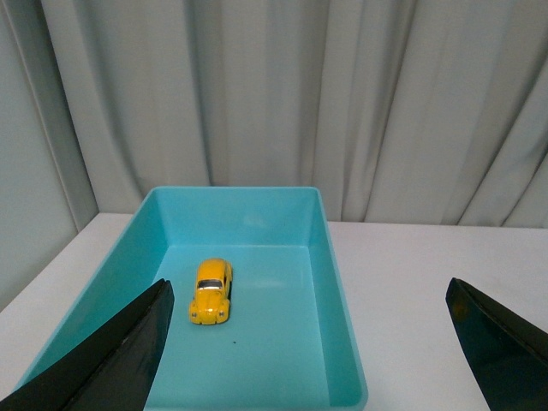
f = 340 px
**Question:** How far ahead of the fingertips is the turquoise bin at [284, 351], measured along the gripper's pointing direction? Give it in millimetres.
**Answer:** approx. 168mm

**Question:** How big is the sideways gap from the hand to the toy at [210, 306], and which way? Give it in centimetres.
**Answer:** left: 7.9cm

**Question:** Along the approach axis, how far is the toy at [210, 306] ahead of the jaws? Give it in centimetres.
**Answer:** approx. 19.9cm

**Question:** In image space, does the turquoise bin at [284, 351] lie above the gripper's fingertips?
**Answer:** no

